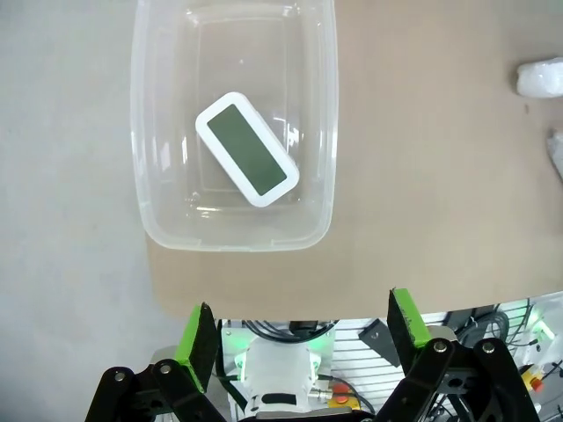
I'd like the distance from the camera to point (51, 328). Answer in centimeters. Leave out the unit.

148.2

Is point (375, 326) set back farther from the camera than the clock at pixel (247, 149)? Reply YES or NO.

YES.

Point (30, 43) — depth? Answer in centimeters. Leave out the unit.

109.1

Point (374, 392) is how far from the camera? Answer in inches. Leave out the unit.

27.9

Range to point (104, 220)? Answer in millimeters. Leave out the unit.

1331

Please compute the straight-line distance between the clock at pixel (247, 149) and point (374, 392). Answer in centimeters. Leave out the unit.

69.4

